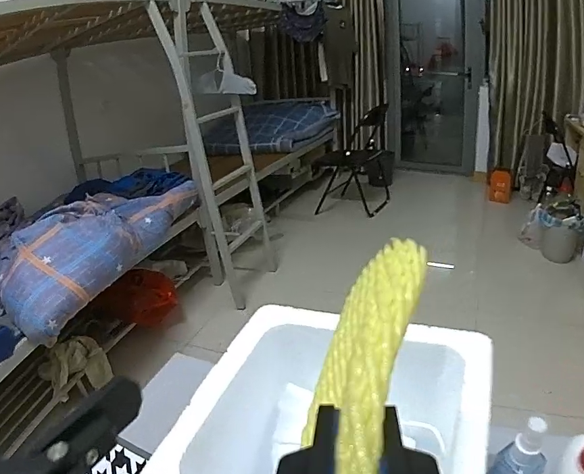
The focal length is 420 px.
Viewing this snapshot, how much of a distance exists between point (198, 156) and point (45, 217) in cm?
67.9

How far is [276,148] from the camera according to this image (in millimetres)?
2968

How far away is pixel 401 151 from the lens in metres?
3.784

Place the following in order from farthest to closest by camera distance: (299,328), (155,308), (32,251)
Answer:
(155,308), (32,251), (299,328)

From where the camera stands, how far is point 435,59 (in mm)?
3298

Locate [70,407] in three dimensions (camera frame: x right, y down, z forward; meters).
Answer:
(-0.936, 0.638, 1.422)

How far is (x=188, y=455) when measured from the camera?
0.202 metres

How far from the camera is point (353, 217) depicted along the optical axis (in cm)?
286.4

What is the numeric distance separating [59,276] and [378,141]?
2.971 m

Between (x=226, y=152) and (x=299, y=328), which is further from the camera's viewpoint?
(x=226, y=152)

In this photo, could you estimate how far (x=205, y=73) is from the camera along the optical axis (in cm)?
193.0

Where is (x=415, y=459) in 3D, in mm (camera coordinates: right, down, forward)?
(28, 52, 84)

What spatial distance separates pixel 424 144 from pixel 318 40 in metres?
1.408

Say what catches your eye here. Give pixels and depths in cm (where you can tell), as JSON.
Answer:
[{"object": "white foam box", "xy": [193, 452], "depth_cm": 20.6}, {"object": "yellow foam net sleeve", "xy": [369, 351]}, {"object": "clear bottle", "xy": [518, 472]}]

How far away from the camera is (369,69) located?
11.147ft

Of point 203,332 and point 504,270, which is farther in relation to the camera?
point 504,270

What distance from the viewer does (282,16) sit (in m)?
2.546

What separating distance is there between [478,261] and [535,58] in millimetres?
1952
